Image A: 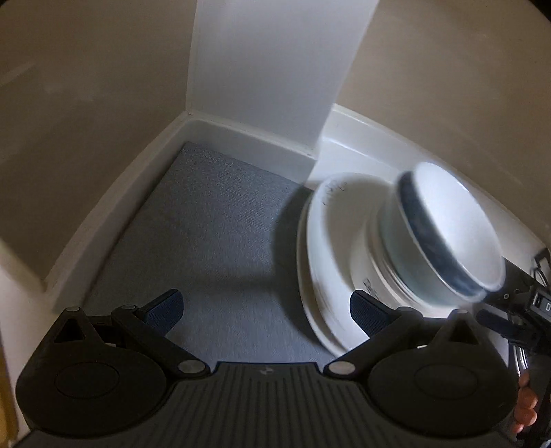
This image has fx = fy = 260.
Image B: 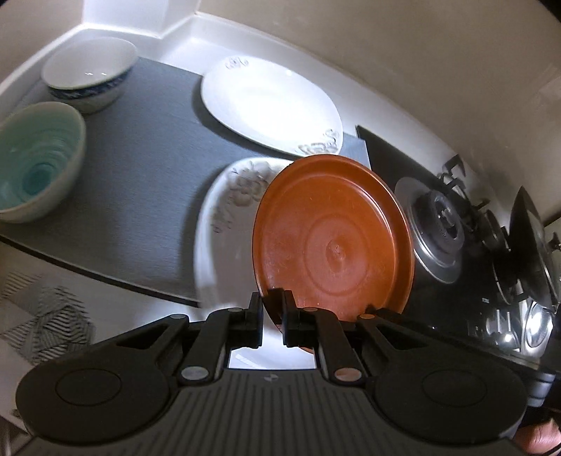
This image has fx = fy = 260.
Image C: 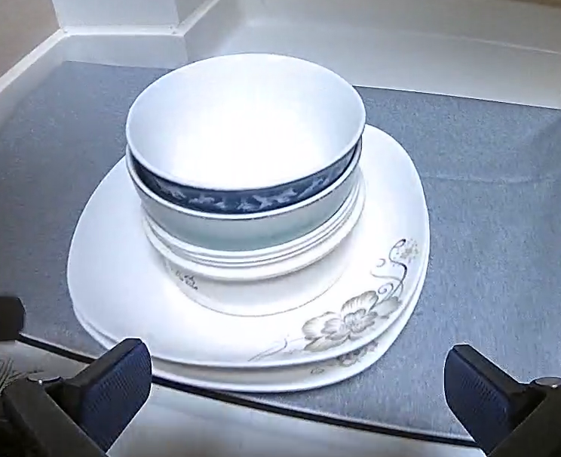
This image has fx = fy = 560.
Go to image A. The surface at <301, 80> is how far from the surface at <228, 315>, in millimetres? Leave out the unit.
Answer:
200
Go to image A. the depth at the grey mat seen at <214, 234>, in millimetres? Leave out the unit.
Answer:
216
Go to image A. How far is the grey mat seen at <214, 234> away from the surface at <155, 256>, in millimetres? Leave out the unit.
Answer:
53
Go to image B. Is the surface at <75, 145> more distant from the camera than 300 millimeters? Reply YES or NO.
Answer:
NO
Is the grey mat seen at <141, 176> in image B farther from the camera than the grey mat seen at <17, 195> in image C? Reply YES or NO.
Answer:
NO
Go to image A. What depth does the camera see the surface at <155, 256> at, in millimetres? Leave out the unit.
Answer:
192
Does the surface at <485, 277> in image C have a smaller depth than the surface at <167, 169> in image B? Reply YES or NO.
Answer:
NO
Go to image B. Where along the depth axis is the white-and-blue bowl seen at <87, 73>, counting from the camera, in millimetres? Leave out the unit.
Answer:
224
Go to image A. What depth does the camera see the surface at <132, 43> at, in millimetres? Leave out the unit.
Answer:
136
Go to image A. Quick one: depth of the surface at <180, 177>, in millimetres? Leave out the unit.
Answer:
234
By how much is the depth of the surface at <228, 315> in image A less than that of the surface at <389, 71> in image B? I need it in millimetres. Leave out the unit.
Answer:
252
